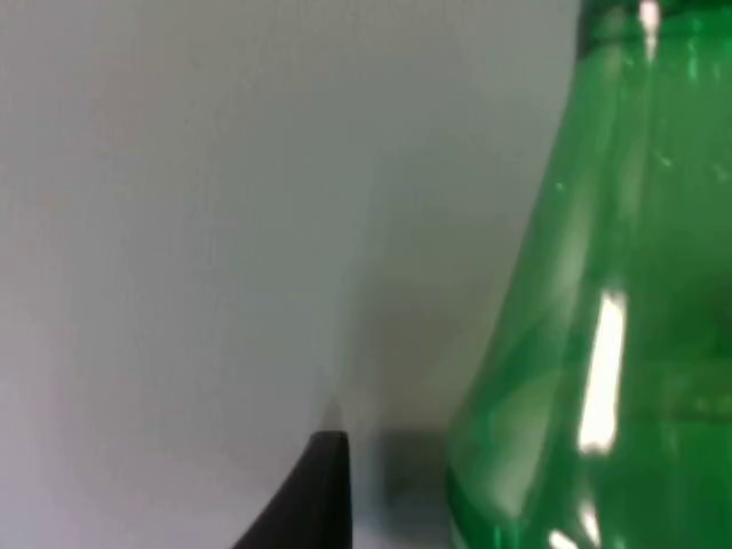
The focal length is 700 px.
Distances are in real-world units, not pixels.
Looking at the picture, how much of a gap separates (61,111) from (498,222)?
0.242 feet

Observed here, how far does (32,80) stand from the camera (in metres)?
0.11

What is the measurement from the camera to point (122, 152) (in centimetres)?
11.4

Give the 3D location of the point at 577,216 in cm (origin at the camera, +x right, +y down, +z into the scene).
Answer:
(3.6, -1.2, 12.3)

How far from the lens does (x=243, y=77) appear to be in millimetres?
113

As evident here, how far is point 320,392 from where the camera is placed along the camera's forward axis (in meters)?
0.13

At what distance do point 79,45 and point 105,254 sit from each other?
0.03 metres

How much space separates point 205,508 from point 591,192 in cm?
8.9

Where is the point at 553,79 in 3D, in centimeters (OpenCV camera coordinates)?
(3.0, -3.5, 11.8)

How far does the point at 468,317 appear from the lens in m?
0.13

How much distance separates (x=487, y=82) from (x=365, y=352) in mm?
51

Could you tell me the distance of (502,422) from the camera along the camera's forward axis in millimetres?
129

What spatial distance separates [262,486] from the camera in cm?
13.0

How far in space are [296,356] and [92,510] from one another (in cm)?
4.7

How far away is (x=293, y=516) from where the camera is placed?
0.09 m

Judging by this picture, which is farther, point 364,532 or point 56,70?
point 364,532

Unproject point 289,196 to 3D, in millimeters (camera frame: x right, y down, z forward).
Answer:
(-14, -15, 118)

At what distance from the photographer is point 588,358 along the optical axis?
0.13 metres

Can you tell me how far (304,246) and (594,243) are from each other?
0.166ft

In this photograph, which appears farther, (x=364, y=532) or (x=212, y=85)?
(x=364, y=532)
